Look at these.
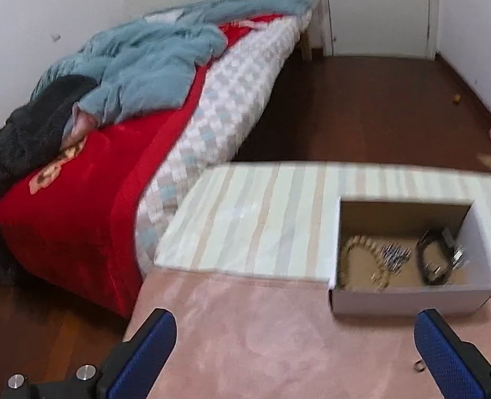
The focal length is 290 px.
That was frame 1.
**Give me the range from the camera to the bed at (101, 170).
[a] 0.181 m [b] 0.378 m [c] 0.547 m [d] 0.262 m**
[c] 0.547 m

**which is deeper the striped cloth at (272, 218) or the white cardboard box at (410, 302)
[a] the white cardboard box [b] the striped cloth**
[b] the striped cloth

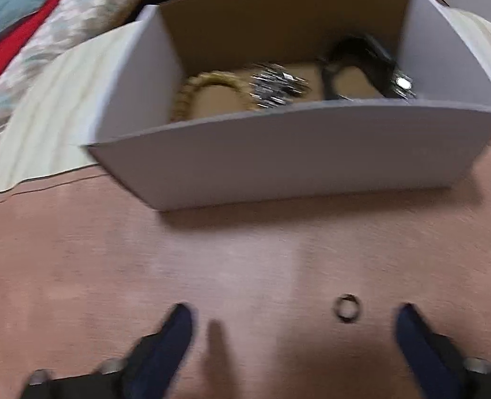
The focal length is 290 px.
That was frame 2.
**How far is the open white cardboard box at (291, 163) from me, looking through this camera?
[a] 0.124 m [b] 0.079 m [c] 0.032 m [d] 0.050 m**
[a] 0.124 m

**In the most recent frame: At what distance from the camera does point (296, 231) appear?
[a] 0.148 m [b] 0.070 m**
[a] 0.148 m

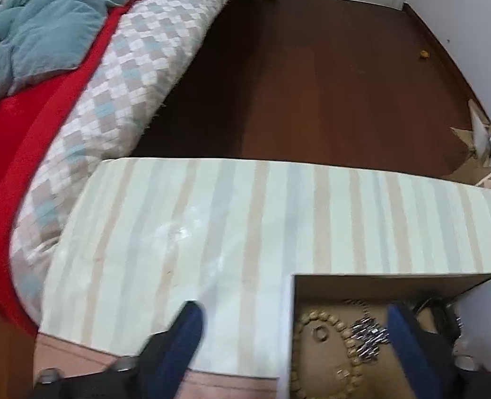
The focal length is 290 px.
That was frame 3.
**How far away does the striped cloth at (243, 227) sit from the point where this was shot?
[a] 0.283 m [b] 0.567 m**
[a] 0.283 m

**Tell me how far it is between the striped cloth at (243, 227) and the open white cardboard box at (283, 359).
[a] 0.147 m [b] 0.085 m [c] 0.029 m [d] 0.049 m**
[a] 0.147 m

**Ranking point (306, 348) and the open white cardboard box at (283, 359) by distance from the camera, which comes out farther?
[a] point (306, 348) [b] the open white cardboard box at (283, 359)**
[a] point (306, 348)

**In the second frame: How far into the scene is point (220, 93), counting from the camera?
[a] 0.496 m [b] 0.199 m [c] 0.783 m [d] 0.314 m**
[b] 0.199 m

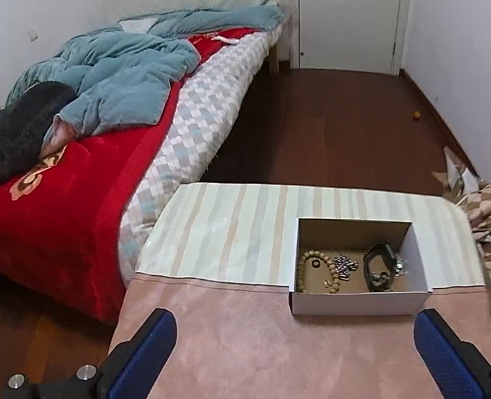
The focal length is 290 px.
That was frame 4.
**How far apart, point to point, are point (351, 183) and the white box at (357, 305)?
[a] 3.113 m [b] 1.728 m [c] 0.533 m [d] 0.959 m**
[d] 0.959 m

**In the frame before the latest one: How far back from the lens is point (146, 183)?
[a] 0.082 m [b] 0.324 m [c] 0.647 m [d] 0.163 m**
[b] 0.324 m

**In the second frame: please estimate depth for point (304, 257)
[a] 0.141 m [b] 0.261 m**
[a] 0.141 m

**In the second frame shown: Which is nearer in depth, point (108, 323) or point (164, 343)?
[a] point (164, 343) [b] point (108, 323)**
[a] point (164, 343)

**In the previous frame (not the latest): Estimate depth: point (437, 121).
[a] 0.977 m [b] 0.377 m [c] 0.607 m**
[a] 0.977 m

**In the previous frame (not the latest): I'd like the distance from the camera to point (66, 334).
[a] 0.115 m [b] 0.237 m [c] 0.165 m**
[b] 0.237 m

